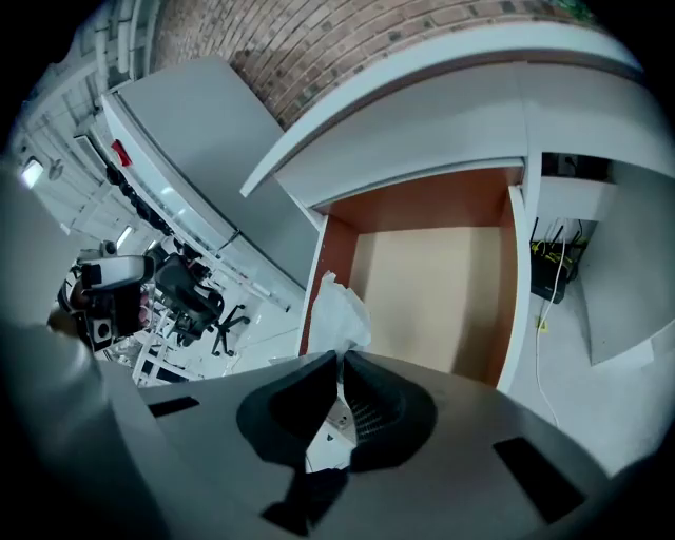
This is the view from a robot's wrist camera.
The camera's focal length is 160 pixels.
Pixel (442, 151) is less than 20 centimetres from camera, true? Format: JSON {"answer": true}
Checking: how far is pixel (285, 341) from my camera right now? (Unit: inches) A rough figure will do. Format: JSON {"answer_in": 43}
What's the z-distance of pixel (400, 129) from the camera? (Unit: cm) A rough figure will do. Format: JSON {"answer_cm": 11}
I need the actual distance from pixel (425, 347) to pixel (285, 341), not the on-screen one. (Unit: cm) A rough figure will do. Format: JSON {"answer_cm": 110}
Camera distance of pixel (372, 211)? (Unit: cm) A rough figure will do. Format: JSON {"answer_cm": 26}
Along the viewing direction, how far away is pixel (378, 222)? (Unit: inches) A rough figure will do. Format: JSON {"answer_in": 12}
